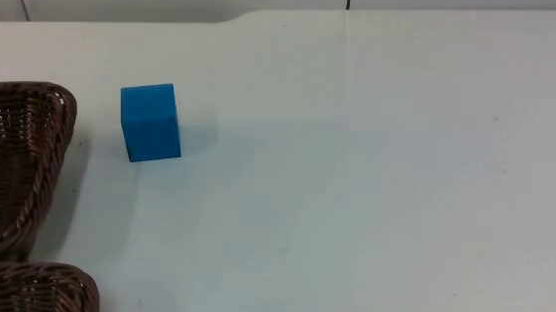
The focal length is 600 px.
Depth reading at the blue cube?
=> I'd estimate 0.540 meters.
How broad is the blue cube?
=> Probably around 0.049 meters.
